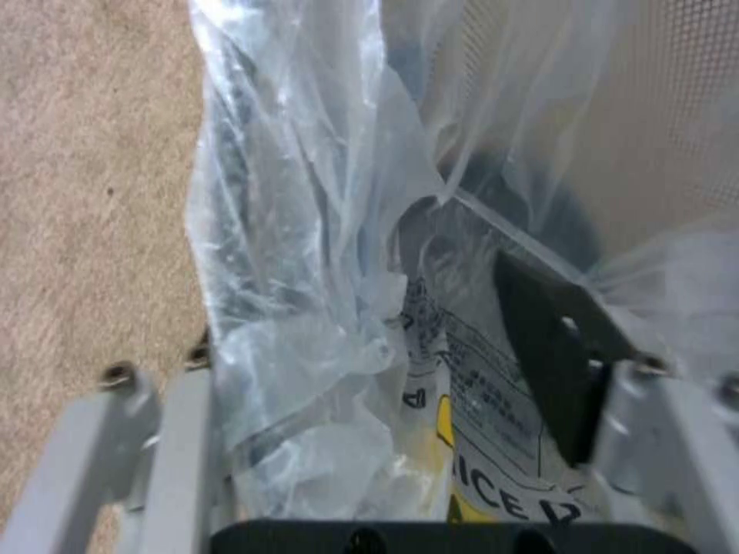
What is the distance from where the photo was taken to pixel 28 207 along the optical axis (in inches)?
13.74

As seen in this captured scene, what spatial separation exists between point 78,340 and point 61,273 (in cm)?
5.0

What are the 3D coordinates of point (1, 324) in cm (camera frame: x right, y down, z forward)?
(-34.0, 3.0, 34.1)

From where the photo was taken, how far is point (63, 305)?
339 mm

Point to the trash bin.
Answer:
[322,253]

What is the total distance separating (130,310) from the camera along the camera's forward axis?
0.335 meters

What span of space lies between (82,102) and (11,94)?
0.244 feet

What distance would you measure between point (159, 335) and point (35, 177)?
0.566ft

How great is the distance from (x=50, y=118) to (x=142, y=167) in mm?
104

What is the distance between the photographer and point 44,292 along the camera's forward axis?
1.119ft

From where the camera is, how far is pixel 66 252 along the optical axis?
34.3 cm

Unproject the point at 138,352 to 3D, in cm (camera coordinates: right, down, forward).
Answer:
(-20.6, 4.8, 33.1)

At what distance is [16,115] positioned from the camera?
358 millimetres

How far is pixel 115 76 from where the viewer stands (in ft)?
1.163

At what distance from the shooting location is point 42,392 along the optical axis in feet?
1.095
